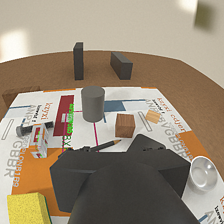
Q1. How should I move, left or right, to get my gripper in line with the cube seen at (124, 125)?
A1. right

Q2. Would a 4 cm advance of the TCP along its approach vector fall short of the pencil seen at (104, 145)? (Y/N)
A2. Y

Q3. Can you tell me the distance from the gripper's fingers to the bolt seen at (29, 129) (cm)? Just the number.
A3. 19.8

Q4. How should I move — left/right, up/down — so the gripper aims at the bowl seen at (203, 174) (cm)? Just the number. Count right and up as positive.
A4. (+19.4, -8.0)

